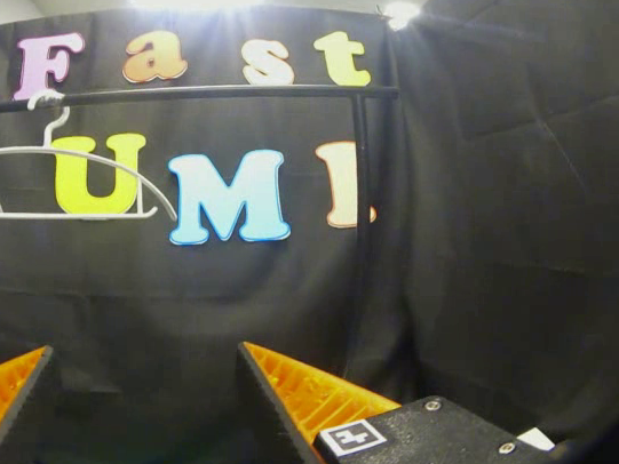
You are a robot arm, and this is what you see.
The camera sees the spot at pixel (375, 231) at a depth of 110.1 centimeters.
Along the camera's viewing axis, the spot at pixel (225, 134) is 103.4 centimeters out.
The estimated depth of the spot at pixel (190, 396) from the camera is 90.1 centimeters.
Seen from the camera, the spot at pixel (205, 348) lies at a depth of 92.6 centimeters.
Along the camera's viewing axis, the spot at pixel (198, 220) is 97.5 centimeters out.
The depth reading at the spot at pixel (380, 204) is 111.1 centimeters.
